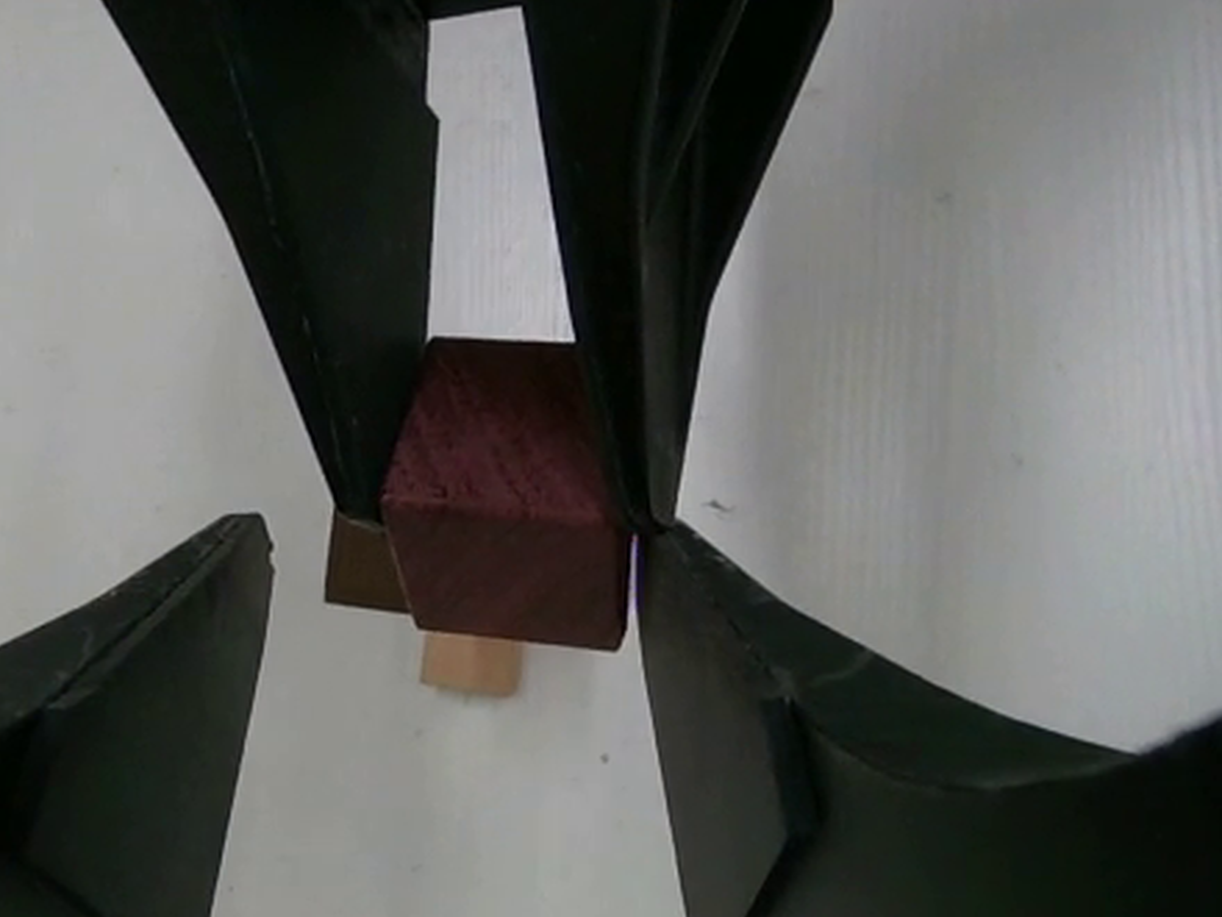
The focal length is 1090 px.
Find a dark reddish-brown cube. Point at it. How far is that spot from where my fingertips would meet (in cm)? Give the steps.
Where the fingertips would meet: pixel (442, 542), depth: about 14.9 cm
Dark reddish-brown cube: pixel (512, 546), depth: about 13.4 cm
Forward = object depth - fingertip depth = 13.4 - 14.9 = -1.5 cm
Right of the fingertips: about 0.9 cm
Down from the fingertips: about -0.1 cm
Straight-line distance = sqrt(forward^2 + right^2 + down^2) = sqrt((-1.5)^2 + 0.9^2 + (-0.1)^2) = 1.8 cm
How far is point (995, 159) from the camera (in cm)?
33.7
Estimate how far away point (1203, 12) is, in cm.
32.5
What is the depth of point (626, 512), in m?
0.127
